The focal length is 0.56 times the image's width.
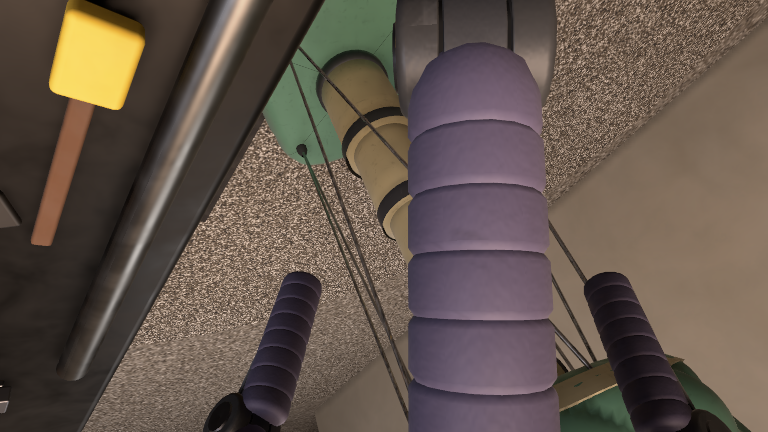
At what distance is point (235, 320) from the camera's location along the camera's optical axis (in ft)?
6.776

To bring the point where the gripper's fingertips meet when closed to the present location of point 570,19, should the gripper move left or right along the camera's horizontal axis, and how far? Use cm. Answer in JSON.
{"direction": "right", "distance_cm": 57.4}

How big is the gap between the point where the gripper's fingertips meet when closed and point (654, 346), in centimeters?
6.5

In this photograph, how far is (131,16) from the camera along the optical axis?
0.851 feet

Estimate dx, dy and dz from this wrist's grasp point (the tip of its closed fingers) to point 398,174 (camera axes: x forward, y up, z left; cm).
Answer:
(64.1, 7.3, -0.6)

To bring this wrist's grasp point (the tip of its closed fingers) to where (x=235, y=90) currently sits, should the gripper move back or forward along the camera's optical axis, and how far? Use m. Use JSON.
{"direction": "forward", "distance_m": 0.189}

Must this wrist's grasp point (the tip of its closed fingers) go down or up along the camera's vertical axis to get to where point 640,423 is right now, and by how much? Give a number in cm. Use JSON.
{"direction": "down", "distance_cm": 5.0}

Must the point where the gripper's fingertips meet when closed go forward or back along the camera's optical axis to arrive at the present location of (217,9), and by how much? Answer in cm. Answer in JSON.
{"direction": "forward", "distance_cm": 12.5}

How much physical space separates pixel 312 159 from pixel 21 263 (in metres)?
0.849

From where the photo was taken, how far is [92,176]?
1.086ft

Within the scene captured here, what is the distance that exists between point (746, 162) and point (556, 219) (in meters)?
0.790

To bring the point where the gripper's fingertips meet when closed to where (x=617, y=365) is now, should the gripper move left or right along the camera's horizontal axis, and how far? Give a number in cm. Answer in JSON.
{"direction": "right", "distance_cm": 4.4}

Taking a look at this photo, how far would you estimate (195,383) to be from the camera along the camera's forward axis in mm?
2420

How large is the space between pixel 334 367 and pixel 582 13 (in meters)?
2.488

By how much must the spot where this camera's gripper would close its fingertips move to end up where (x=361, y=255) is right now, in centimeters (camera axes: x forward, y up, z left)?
(46.9, -5.4, 5.0)

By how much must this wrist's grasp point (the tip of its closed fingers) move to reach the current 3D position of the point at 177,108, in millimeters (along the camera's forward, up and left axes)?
(161, 71, 157)

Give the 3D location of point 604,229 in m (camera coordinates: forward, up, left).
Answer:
(2.059, -0.064, -1.040)

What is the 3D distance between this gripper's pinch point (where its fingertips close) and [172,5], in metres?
0.234

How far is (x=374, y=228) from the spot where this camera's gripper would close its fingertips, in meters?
1.761

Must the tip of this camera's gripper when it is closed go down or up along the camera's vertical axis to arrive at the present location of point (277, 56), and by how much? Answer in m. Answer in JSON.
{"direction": "up", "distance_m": 0.113}
